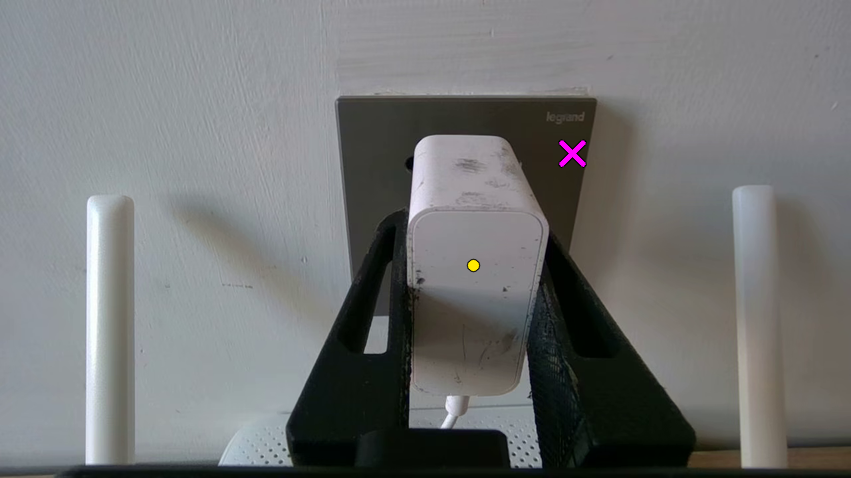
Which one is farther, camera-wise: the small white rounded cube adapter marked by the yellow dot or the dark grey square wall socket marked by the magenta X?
dark grey square wall socket
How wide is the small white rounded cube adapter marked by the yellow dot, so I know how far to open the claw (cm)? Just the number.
3.0
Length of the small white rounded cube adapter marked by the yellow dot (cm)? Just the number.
7.4
